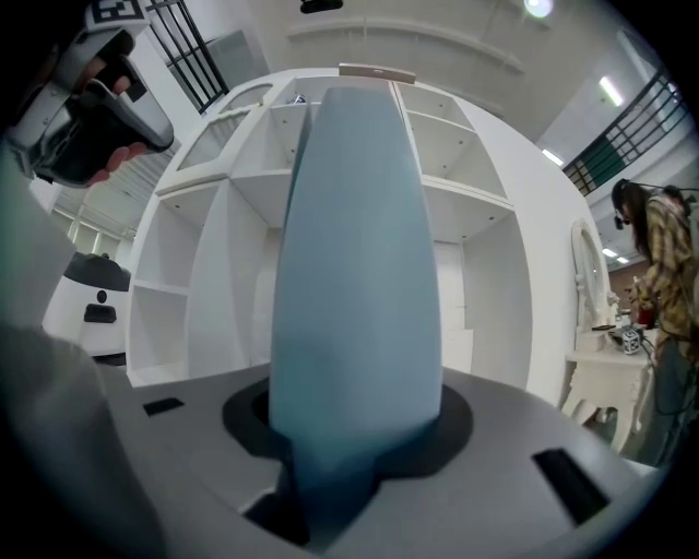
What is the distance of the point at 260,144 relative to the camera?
0.362m

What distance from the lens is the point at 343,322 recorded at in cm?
5.2

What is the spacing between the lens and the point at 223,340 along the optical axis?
304 millimetres

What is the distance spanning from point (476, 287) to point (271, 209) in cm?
66.4

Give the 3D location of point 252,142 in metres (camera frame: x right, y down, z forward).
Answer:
(-0.260, -0.358, 0.326)

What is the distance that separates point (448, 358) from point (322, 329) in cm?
53.4

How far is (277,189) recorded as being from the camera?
0.333 meters

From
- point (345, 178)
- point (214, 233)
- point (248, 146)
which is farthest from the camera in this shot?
point (248, 146)

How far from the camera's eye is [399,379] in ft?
0.161

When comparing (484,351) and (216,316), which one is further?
(484,351)

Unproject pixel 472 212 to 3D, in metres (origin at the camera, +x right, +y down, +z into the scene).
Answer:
(0.313, -0.166, 0.351)

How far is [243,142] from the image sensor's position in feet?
0.958

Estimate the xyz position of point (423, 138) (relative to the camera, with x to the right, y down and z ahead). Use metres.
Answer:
(0.247, -0.474, 0.435)

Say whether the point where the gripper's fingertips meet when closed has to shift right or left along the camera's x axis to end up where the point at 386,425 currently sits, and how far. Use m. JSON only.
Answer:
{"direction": "right", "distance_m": 0.019}

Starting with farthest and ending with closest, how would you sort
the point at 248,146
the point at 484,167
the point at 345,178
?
1. the point at 484,167
2. the point at 248,146
3. the point at 345,178

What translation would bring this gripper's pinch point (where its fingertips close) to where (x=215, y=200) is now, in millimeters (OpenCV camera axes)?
(-269, -210, 156)

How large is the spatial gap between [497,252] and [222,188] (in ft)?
2.307

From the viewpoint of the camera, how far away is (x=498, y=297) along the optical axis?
1.190ft

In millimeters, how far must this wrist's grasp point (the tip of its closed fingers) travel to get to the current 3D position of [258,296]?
469

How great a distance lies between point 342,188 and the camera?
0.205 ft

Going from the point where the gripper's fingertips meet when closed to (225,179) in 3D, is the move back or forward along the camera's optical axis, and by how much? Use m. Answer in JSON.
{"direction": "forward", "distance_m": 0.173}

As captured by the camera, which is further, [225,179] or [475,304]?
[475,304]

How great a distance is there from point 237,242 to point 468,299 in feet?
2.330

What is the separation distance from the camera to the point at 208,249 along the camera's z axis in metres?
0.258

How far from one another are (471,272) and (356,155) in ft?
1.907

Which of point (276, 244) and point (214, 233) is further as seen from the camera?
point (276, 244)

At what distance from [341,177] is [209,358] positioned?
1.303 feet
